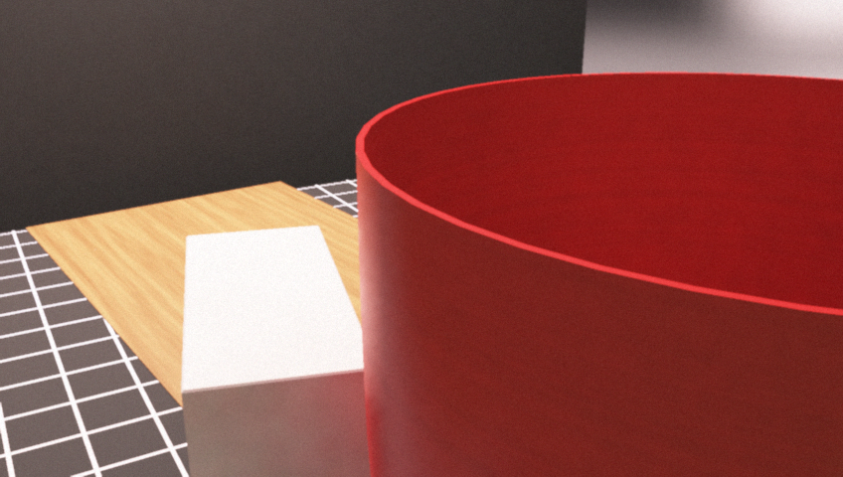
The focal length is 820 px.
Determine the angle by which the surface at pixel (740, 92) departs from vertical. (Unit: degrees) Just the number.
0
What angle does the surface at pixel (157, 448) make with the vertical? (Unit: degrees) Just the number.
90
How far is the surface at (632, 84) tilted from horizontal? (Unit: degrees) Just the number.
90
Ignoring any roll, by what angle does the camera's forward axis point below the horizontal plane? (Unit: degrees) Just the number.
20
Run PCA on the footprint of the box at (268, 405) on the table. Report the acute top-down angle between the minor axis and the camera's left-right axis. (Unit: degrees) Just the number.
14
